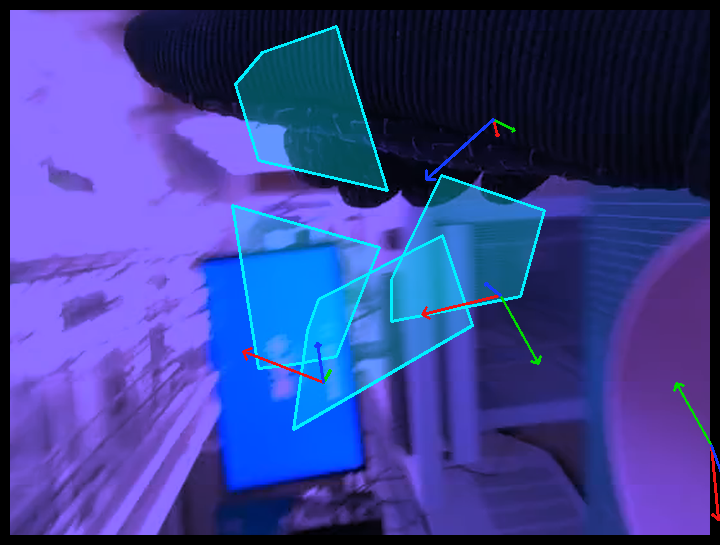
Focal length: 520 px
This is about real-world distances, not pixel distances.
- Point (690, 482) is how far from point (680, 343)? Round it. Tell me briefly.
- Best guess: 2 inches.
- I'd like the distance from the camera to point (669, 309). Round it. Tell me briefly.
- Around 8 inches.
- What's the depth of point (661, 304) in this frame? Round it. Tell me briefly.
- About 8 inches.
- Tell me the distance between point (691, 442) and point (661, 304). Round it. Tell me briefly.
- 2 inches or so.
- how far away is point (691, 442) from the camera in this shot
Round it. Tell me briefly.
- Around 8 inches.
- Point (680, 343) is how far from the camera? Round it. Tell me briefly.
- 8 inches from the camera.
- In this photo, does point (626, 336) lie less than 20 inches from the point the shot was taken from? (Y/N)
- Y.
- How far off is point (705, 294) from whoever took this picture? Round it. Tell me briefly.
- Its depth is about 8 inches.
